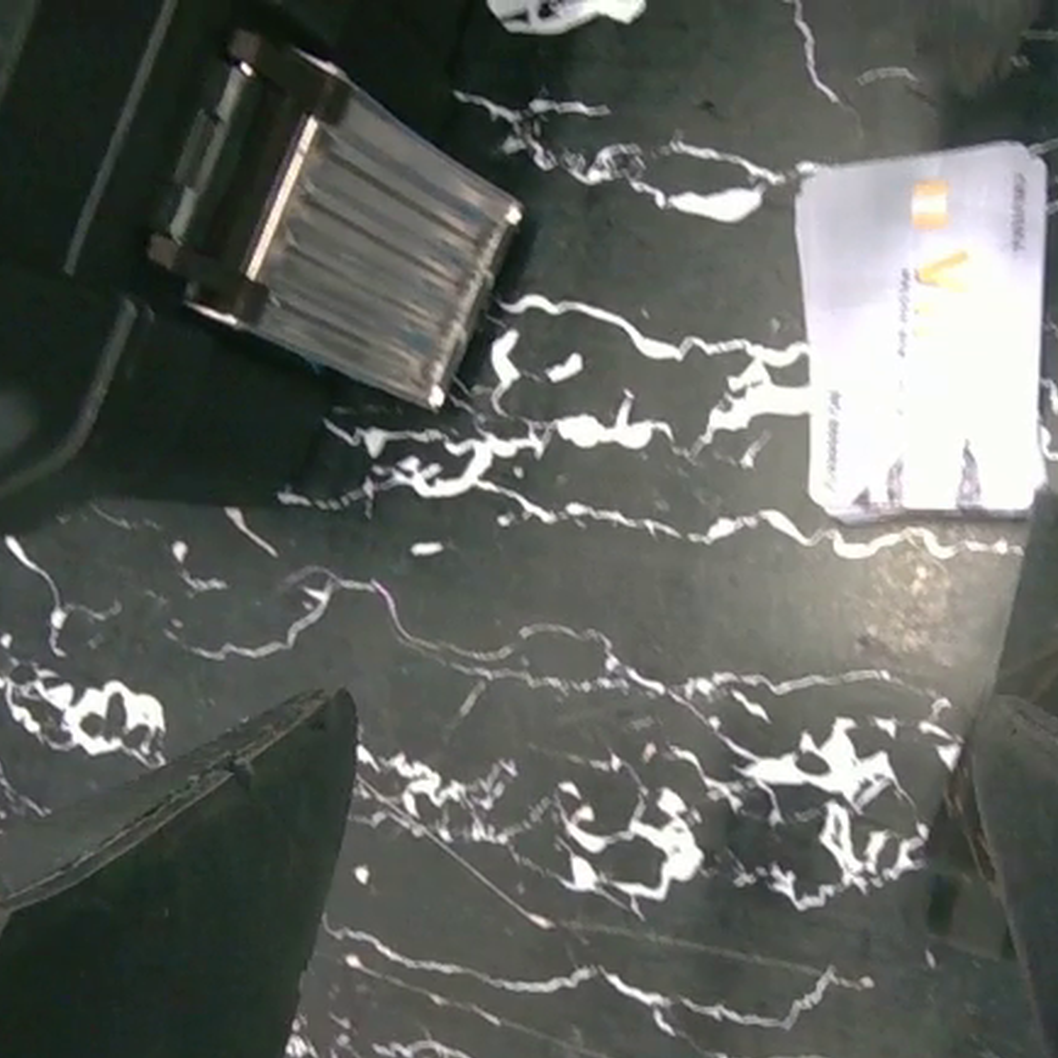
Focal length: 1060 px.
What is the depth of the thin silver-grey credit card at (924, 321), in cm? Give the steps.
Physical size ≈ 8.9 cm
Opposite edges: (919, 157), (931, 510)
Size in the image = √((931 - 919)² + (510 - 157)²) = 353 px
Distance = focal length · physical size / size in the image = 1060 · 8.9 / 353 = 26.7 cm
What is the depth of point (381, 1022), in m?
0.321
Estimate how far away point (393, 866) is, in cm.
32.2
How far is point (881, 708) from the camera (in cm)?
27.8
